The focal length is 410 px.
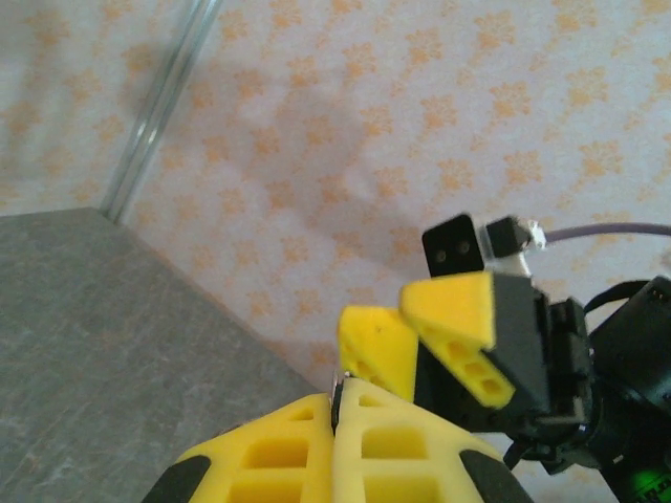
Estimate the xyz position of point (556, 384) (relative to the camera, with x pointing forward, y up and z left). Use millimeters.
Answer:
(196, -63, -108)

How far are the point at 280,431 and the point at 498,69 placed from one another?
613 millimetres

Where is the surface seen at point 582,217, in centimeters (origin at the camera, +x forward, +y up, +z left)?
(56.5, 4.8, -34.8)

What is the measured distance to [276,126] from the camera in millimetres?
674

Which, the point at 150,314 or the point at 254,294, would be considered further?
the point at 254,294

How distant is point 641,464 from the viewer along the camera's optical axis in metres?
0.247

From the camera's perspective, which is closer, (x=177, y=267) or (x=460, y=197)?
(x=460, y=197)

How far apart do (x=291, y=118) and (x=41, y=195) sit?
1.365ft

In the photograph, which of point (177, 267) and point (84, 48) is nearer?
point (84, 48)

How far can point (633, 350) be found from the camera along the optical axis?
0.231 meters

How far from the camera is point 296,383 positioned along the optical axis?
0.671 metres

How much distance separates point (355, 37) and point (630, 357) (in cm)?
55.3

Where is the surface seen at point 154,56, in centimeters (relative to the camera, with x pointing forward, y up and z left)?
(66.2, 31.8, 28.4)

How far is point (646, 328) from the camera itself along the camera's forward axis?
230mm

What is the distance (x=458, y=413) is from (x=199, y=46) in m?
0.695

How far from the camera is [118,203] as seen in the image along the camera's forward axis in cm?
77.1

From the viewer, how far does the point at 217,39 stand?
2.211ft

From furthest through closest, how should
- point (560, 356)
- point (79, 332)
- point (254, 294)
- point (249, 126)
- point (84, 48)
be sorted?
1. point (254, 294)
2. point (249, 126)
3. point (84, 48)
4. point (79, 332)
5. point (560, 356)

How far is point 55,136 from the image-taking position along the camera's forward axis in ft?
1.976

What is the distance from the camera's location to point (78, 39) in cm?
54.1

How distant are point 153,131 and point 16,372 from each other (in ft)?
1.476

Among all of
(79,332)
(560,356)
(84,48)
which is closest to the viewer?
(560,356)

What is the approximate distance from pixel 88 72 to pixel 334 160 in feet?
1.236
